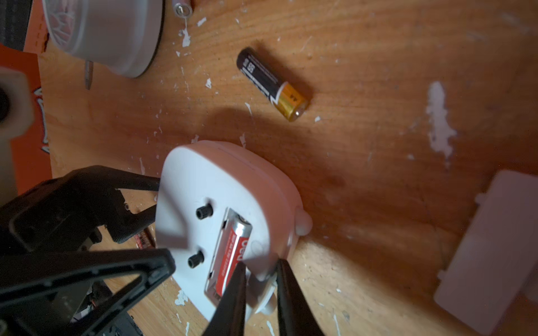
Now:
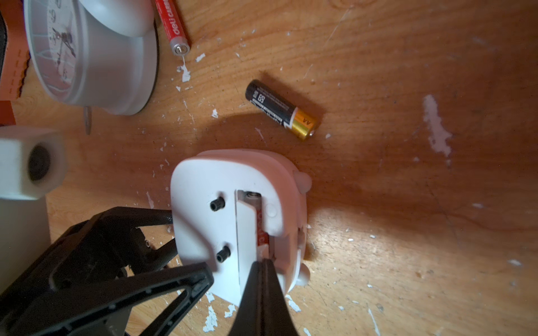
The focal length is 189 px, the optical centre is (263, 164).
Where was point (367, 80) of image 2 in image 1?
[368, 59]
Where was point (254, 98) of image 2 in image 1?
[244, 67]
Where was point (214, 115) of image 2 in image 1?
[208, 85]
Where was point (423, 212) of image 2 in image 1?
[409, 219]
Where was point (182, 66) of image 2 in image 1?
[184, 30]
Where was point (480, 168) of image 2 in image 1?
[484, 177]
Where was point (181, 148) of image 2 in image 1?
[174, 116]
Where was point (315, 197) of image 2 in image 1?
[295, 185]
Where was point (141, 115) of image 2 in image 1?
[142, 78]
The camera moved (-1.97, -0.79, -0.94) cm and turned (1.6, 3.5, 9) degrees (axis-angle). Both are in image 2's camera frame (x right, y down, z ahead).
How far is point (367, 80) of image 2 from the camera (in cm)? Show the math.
Same point in image 1: (368, 59)
Lens distortion: small, but non-square pixels can throw off triangulation
Depth by eye ≈ 10.0 cm
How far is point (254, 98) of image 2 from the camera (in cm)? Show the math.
Same point in image 1: (244, 67)
Lens distortion: small, but non-square pixels can throw off triangulation
Depth by eye ≈ 11.9 cm
